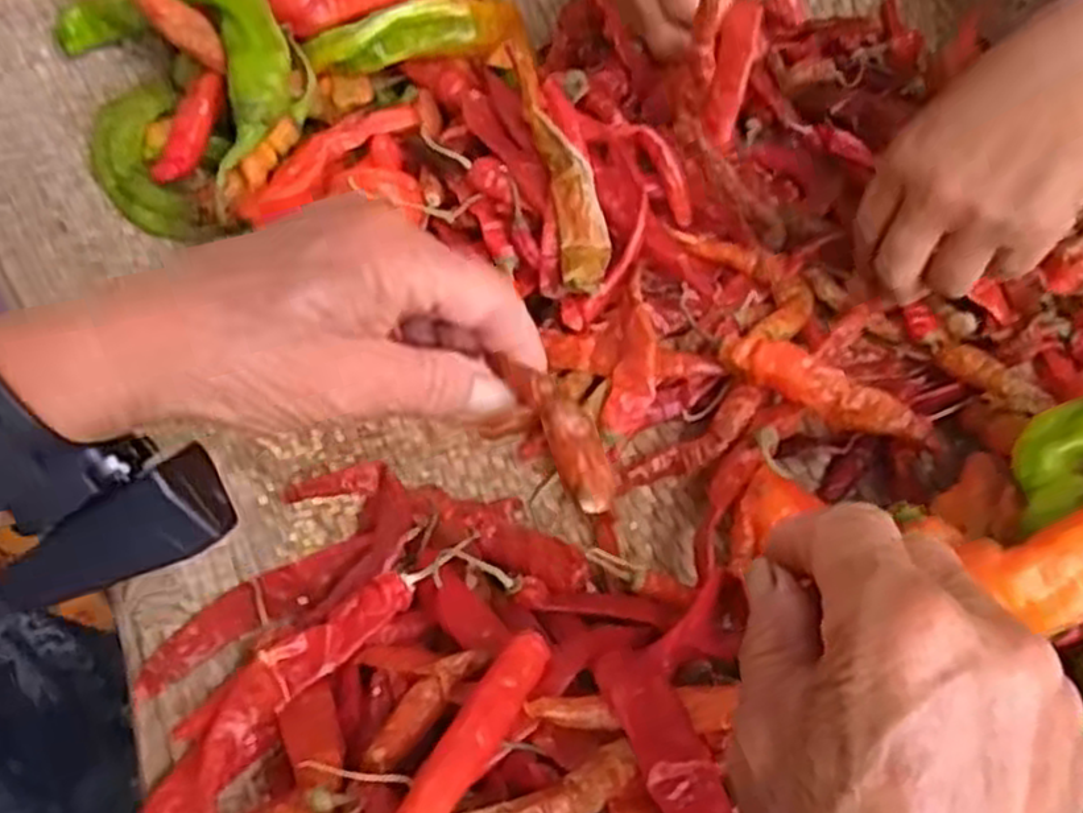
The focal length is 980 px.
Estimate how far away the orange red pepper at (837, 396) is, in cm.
39.9
